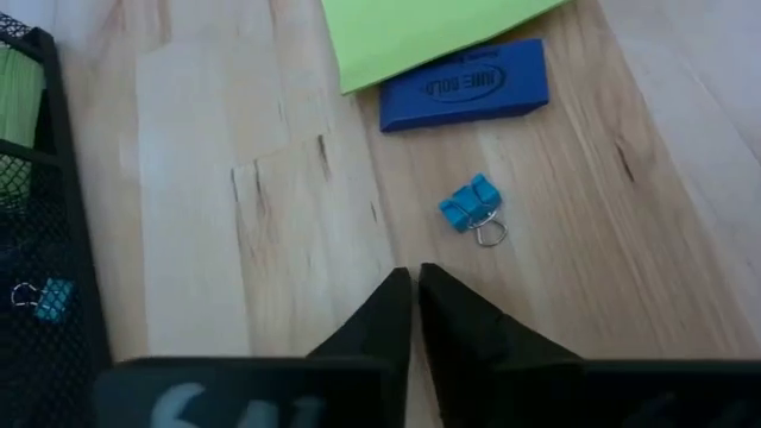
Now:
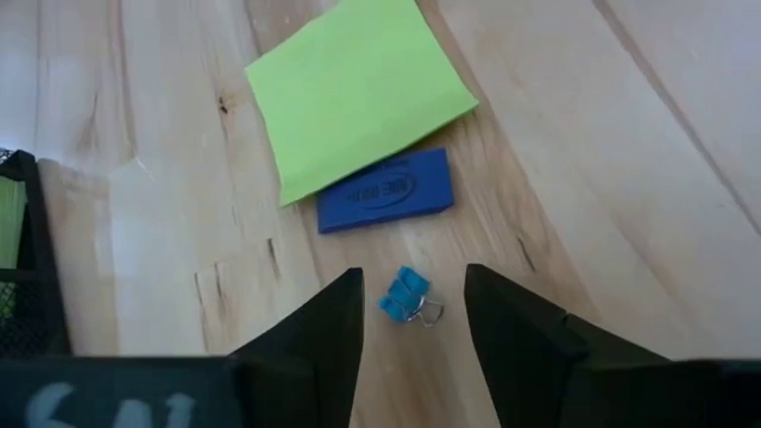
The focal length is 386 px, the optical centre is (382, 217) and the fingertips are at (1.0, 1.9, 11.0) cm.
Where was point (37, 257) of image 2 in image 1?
[56, 144]
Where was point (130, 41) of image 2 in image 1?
out of view
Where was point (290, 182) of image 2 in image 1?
[349, 70]
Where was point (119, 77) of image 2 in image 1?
out of view
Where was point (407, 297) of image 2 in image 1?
[475, 205]
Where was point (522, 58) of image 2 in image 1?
out of view
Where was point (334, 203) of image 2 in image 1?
[403, 95]
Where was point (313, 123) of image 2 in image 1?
out of view
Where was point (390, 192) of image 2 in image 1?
[473, 85]
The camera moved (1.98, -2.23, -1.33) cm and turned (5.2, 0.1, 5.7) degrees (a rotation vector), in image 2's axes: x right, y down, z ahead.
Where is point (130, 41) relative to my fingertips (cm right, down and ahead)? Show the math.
In image 1: out of view, so can't triangulate
Depth by eye ~ 21.3 cm
Right of the camera ~ -14.1 cm
Down from the camera ~ -9.9 cm
From the fingertips = (right, down, depth) - fingertips = (-14.1, -9.9, 21.3) - (1.0, 1.9, 11.0) = (-15.1, -11.8, 10.3) cm
Between the fingers? no
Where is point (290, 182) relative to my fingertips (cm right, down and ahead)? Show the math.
In image 1: (349, 70)
Lens distortion: small
Without the rotation = (349, 70) rotated by (-5.2, -0.1, -5.7) degrees = (337, 113)
Disparity in y = 113 - 182 = -69 px
Pixels from centre = 113 - 217 = -104 px
Depth = (focal length * move down - pixels from centre * move ahead) / disparity = (386 * (-2.23) - (-104) * (-1.33)) / (-69) = (-860.78 - 138.32) / (-69) = -999.1 / (-69) = 14.5 cm
Right of the camera = (x - centre x) * depth / focal length = (290 - 382) * 14.5 / 386 = -3.5 cm
Down from the camera = (y - centre y) * depth / focal length = (182 - 217) * 14.5 / 386 = -1.3 cm
From the fingertips = (right, down, depth) - fingertips = (-3.5, -1.3, 14.5) - (1.0, 1.9, 11.0) = (-4.5, -3.2, 3.5) cm
Between the fingers? no
